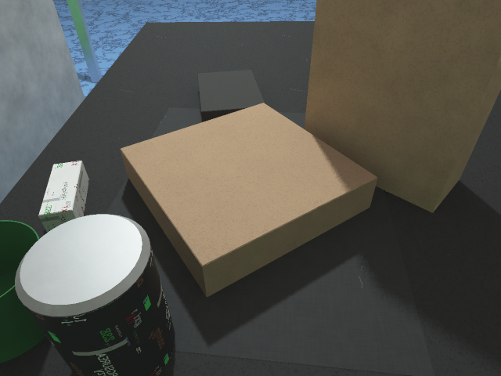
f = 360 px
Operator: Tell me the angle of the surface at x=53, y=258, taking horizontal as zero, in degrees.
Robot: 0 degrees.
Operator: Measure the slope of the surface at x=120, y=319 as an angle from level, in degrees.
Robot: 90 degrees.
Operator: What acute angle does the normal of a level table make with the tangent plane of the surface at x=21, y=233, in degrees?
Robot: 0 degrees.
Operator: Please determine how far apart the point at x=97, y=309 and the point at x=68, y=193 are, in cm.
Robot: 22.6 cm.
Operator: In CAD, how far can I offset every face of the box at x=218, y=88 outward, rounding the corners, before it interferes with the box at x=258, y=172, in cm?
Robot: 1.9 cm.
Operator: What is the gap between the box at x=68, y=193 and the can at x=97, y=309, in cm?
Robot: 11.0 cm.
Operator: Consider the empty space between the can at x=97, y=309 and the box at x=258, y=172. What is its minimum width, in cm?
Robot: 3.5 cm.
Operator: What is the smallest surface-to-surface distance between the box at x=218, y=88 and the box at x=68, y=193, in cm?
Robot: 17.4 cm.
